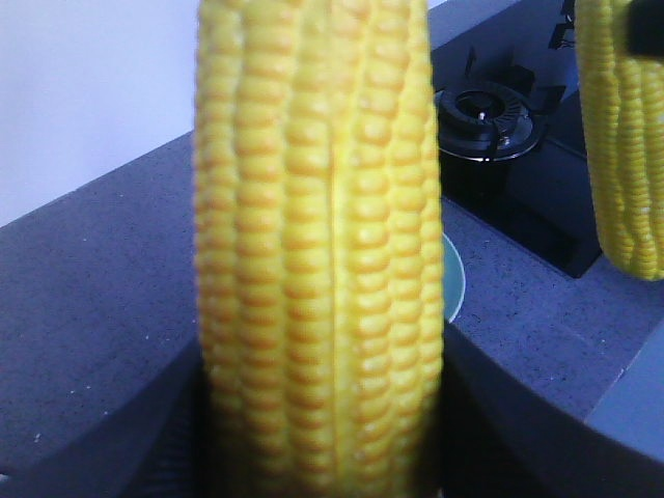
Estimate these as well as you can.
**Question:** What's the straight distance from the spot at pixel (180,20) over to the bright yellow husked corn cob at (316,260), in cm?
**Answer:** 56.8 centimetres

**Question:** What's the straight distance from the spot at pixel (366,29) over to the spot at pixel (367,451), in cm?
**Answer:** 6.4 centimetres

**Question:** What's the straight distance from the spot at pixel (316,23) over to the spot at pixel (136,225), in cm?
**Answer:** 52.6 centimetres

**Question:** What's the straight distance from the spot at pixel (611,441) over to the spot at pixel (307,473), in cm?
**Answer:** 4.3 centimetres

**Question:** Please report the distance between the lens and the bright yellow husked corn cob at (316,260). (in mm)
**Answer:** 85 millimetres

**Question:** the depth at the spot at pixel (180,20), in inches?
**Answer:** 22.7 inches

